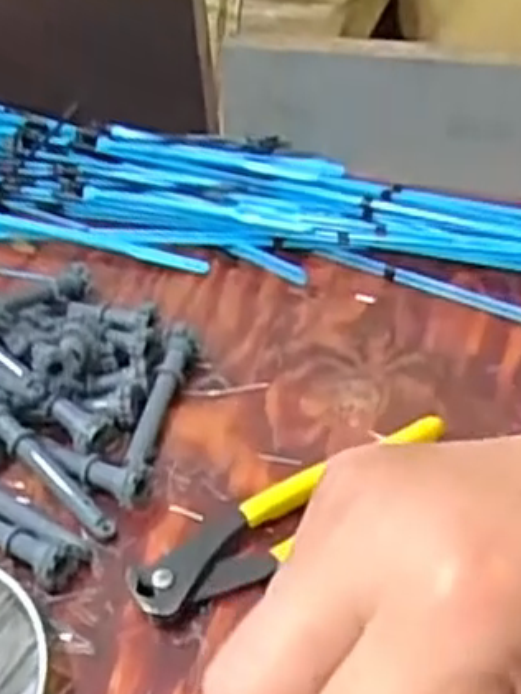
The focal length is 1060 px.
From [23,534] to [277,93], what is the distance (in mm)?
340

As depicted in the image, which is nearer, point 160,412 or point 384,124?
point 160,412

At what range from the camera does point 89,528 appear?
0.473 metres

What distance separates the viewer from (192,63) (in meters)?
0.690

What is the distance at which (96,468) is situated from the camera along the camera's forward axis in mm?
491

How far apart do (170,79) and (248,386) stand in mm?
261

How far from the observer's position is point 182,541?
0.469m

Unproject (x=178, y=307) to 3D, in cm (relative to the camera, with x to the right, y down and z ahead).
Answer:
(-4.7, -2.2, 60.4)

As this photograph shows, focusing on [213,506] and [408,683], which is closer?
[408,683]

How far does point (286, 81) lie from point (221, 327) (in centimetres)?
16.7

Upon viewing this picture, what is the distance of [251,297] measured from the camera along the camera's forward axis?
2.046 ft

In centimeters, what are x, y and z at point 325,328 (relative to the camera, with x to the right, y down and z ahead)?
(3.4, -0.9, 57.3)

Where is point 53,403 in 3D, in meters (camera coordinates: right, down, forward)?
(-0.101, 0.028, 0.510)

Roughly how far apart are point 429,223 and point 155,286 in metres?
0.159

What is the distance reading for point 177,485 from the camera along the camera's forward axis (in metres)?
0.496

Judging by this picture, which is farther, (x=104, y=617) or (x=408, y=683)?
(x=104, y=617)

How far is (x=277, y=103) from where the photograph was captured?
26.75 inches

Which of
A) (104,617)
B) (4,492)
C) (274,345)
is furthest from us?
(274,345)

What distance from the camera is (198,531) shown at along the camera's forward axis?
0.468 meters

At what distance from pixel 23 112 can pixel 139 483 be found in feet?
1.167

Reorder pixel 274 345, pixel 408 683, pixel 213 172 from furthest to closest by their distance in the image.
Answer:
pixel 213 172, pixel 274 345, pixel 408 683

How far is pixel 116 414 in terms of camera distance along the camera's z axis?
518 millimetres

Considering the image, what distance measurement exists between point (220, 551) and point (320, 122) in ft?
1.097
